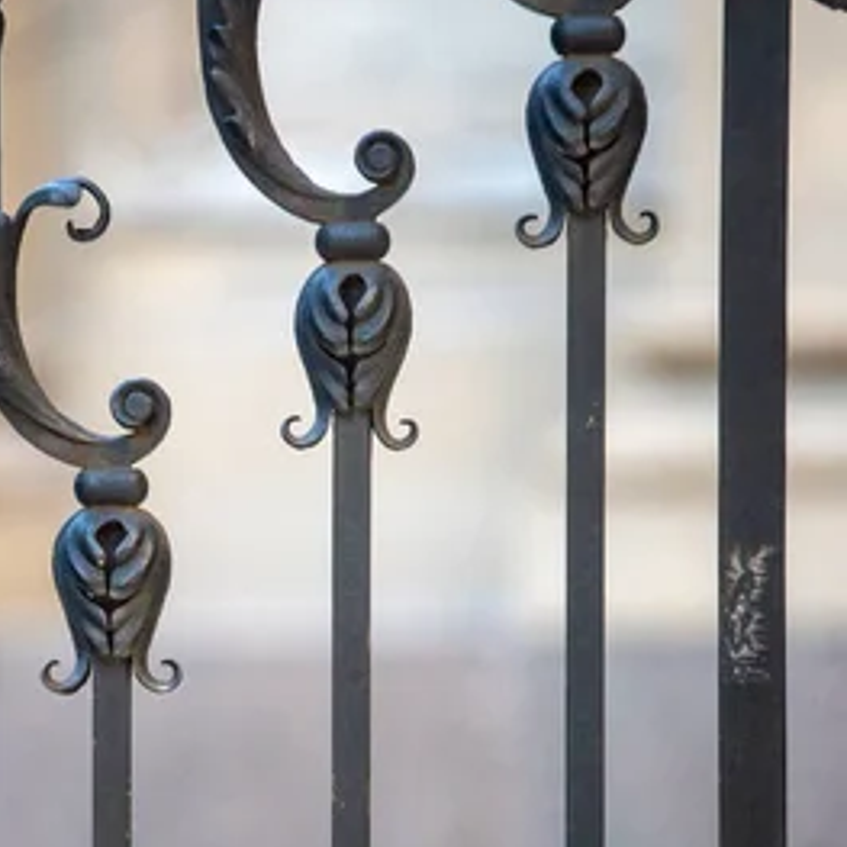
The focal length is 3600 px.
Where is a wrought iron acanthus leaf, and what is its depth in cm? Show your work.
Pixel: (107, 462)
Endpoints: (17, 210), (146, 687)
Span in the image = √((146 - 17)² + (687 - 210)²) = 494 px
Real span ≈ 20.3 cm
Distance = focal length × real span / span in the image = 3600 × 20.3 / 494 = 147.9 cm
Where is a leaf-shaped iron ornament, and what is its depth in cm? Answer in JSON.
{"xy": [584, 14], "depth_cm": 145.8}
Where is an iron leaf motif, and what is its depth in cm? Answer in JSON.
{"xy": [252, 101], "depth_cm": 146.7}
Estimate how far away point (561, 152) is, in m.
1.464
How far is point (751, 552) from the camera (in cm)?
146.3
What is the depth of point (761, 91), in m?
1.470
